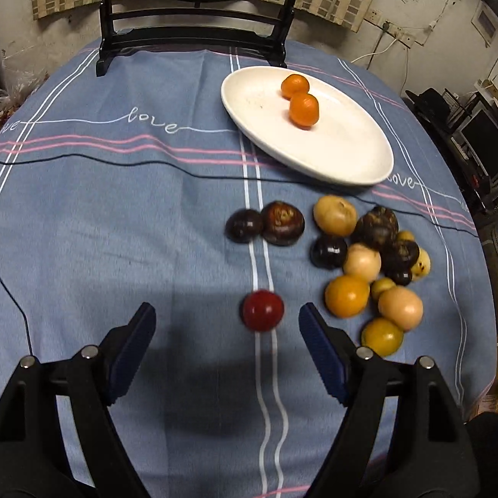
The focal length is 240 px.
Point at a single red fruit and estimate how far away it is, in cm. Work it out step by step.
Pixel: (262, 309)
Edges: (239, 311), (284, 311)
Size in the image = 284 − 239 = 45 px
Real size ≈ 3.2 cm
Depth = focal length × real size ÷ size in the image = 240 × 3.2 ÷ 45 = 17.1 cm
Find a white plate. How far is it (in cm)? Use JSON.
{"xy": [341, 145], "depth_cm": 28.1}
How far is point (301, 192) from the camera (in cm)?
23.7
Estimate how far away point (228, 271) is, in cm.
18.7
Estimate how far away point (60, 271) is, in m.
0.160
